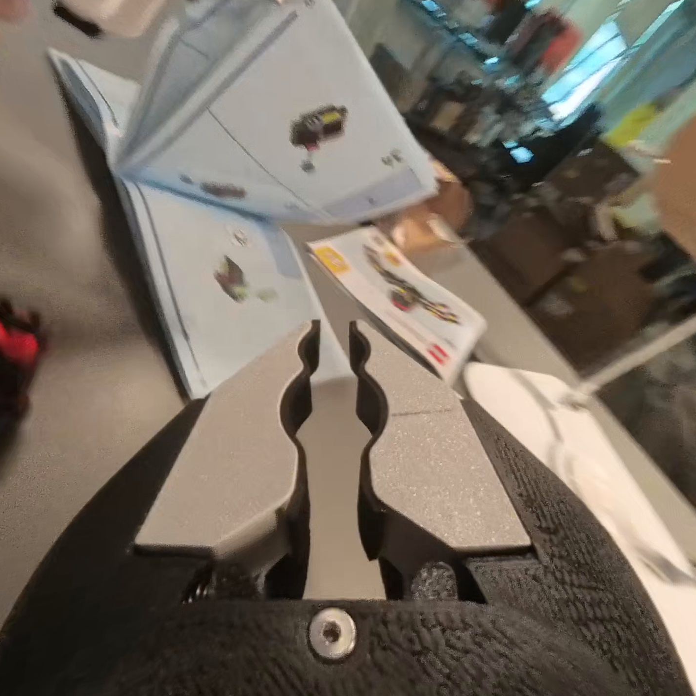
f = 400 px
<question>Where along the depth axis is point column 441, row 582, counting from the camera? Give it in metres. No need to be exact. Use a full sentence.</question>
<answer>The camera is separated from point column 441, row 582 by 0.06 metres.</answer>
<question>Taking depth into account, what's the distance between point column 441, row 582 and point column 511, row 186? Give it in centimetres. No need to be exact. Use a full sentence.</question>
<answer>Taking depth into account, point column 441, row 582 and point column 511, row 186 are 453 centimetres apart.</answer>
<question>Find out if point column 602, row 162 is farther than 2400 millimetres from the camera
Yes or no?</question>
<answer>yes</answer>
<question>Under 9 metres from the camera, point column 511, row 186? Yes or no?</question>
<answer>yes</answer>
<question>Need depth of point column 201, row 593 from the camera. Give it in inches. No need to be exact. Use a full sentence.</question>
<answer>Point column 201, row 593 lies at roughly 2 inches from the camera.</answer>
